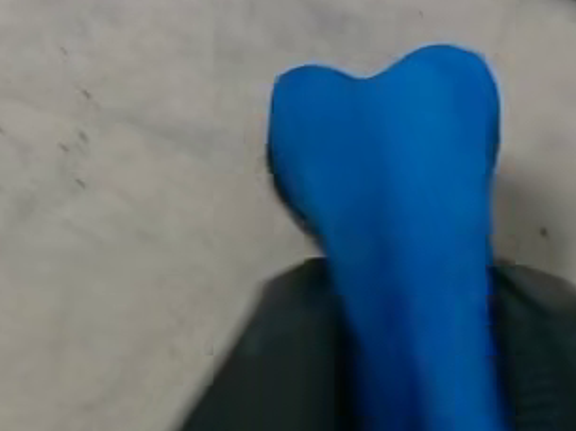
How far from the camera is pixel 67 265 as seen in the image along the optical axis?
124 mm

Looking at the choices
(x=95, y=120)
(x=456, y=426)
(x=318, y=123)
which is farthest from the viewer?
(x=95, y=120)

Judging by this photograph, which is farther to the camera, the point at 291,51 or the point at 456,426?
the point at 291,51

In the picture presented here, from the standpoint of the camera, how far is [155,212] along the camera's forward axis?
0.129 metres

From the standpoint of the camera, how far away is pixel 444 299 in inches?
3.32

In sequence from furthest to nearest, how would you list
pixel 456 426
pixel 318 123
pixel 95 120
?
pixel 95 120, pixel 318 123, pixel 456 426

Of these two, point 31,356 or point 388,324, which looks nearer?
point 388,324

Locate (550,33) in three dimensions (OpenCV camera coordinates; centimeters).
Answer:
(5.4, -3.8, 15.1)

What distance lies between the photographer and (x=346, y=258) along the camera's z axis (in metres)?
0.090

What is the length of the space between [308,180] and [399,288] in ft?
0.067

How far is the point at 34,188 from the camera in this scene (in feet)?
0.434

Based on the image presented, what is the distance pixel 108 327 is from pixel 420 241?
54 mm

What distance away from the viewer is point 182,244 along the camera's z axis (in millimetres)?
126

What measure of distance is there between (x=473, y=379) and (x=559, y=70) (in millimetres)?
88

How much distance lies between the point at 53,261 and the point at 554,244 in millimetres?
84

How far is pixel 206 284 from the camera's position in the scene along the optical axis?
0.400 ft

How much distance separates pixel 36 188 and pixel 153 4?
1.93 inches

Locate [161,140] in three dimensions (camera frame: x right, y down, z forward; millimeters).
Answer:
(-23, -14, 138)

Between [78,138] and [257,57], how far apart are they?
38 mm

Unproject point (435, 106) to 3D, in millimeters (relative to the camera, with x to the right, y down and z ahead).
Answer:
(20, -15, 101)

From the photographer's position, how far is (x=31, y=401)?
0.111m

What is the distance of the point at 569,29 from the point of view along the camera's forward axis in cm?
15.1

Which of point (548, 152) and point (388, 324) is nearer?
point (388, 324)
